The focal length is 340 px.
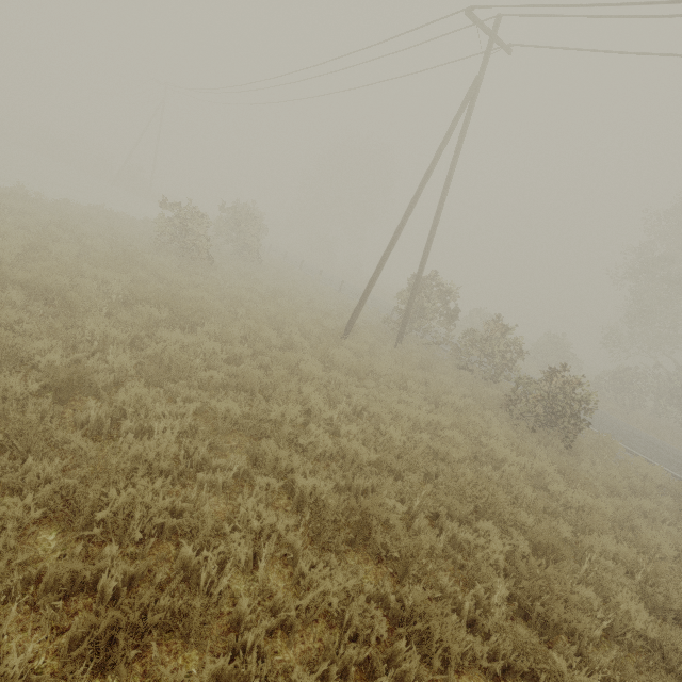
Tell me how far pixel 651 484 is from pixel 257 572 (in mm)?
11131

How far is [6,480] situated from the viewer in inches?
129

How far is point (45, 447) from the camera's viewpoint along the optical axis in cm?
383

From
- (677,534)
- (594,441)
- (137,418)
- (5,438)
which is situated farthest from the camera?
(594,441)

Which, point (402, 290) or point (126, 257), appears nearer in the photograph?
point (126, 257)

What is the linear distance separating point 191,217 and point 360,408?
12.2m

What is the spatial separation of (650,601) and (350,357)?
26.5 ft

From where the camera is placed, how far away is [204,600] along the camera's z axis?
122 inches

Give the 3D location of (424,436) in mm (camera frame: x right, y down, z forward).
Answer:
(1807, 2061, 7367)

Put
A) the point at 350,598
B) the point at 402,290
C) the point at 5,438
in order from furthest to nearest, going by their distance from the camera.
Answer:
the point at 402,290, the point at 5,438, the point at 350,598

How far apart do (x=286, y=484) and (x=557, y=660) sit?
3456 mm

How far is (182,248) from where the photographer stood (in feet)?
50.1

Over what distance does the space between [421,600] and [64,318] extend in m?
7.23

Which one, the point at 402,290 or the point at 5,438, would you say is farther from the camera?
the point at 402,290

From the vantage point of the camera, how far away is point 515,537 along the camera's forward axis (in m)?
5.40

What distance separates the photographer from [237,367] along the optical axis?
803 centimetres

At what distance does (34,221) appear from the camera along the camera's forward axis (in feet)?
36.1

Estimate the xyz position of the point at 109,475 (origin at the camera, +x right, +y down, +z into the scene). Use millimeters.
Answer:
(-2407, 1400, 3541)

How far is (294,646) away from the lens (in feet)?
10.3

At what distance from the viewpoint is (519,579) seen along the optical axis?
480 centimetres

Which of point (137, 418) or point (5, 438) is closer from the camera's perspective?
point (5, 438)

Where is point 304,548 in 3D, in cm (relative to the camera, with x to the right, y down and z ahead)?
(-45, 253, 416)
